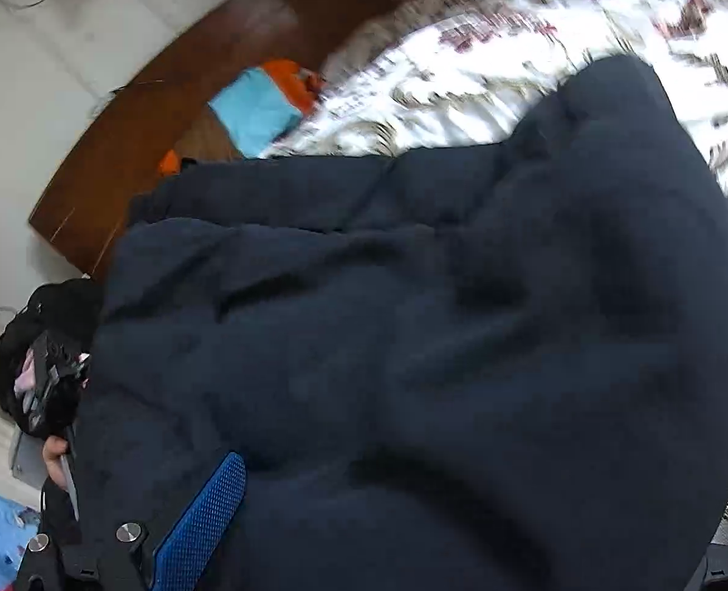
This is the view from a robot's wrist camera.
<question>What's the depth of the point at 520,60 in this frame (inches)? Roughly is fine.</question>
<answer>11in</answer>
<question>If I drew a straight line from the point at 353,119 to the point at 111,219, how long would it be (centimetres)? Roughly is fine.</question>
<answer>97cm</answer>
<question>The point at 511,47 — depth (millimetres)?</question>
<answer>293mm</answer>
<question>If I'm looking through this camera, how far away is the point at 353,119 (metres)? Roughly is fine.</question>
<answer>0.39m</answer>
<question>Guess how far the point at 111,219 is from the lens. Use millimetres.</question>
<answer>961mm</answer>
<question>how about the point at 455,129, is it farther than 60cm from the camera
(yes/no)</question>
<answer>No</answer>
